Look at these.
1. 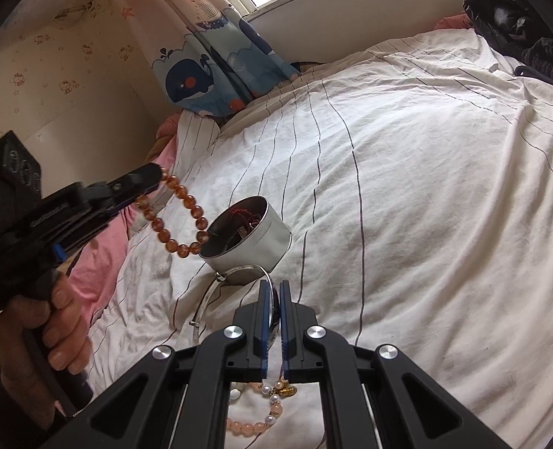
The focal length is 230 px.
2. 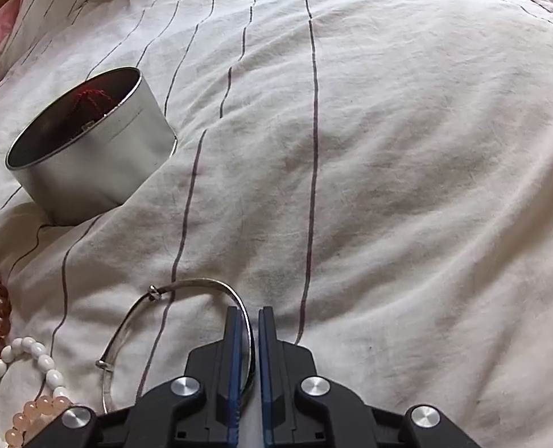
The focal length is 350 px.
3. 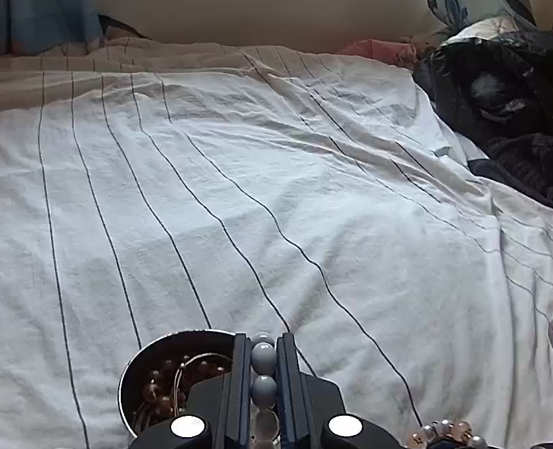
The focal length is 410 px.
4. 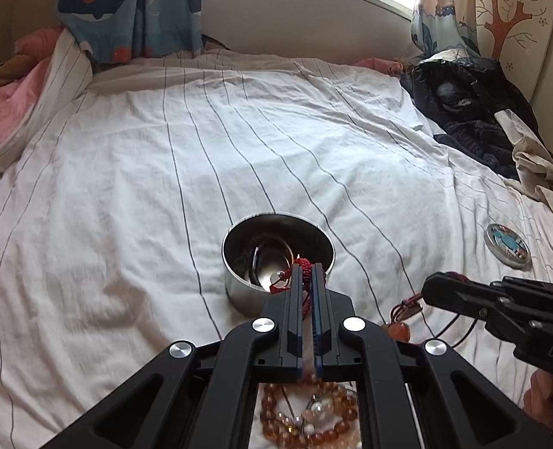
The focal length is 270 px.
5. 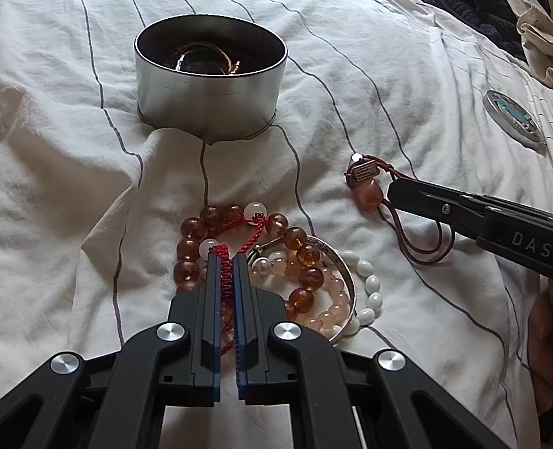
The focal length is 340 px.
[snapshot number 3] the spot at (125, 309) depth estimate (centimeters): 29.5
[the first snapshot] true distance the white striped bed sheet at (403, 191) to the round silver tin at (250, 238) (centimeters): 14.7
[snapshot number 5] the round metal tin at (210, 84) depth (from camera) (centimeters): 16.7
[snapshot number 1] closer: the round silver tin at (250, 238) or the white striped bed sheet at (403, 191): white striped bed sheet
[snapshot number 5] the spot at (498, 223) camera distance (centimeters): 13.4
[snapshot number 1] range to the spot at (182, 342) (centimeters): 21.2
